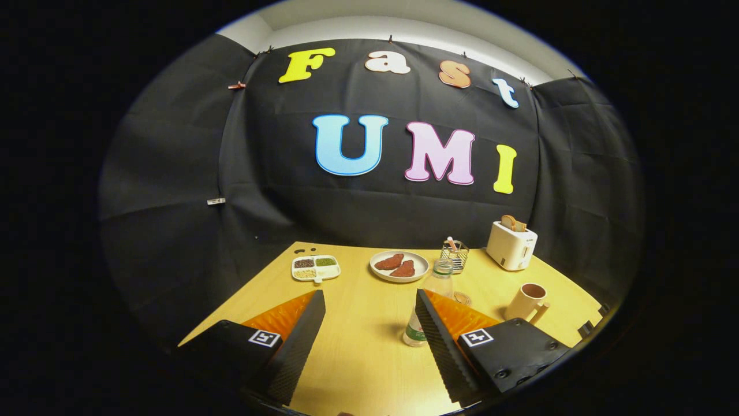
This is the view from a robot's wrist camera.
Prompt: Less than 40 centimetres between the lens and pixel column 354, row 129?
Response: No.

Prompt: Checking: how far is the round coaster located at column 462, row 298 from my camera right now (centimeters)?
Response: Roughly 42.9 centimetres.

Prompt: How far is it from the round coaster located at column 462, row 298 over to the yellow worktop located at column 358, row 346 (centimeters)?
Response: Roughly 31.4 centimetres.

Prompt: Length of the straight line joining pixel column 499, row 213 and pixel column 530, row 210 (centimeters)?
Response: Roughly 31.4 centimetres.

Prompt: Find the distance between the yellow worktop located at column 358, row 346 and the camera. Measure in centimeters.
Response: Roughly 27.2 centimetres.

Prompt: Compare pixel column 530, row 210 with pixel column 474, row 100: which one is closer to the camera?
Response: Pixel column 474, row 100.

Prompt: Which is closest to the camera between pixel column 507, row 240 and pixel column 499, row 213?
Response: Pixel column 507, row 240.

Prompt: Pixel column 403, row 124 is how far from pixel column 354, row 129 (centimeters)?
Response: Roughly 21.4 centimetres.

